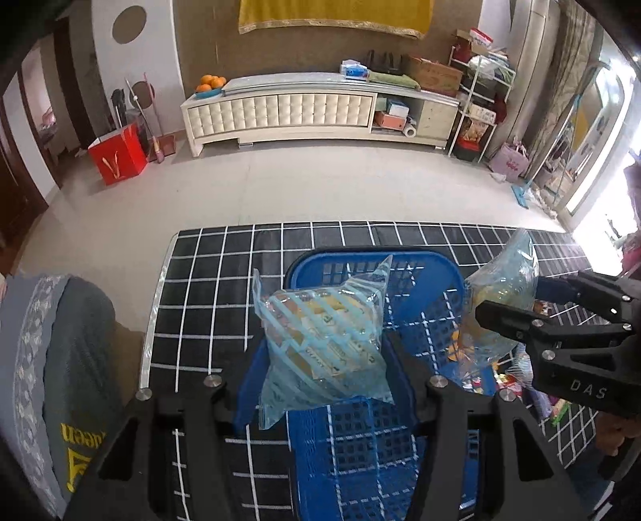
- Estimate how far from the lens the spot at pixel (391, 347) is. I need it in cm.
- Roughly 10.3 cm from the viewpoint.
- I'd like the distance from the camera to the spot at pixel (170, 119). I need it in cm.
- About 127.8 cm from the camera.
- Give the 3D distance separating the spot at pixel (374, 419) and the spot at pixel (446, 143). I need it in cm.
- 176.7 cm
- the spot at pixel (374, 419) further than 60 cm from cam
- No.
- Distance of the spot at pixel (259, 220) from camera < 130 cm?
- Yes.
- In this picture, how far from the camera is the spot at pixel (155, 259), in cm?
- About 87.5 cm.
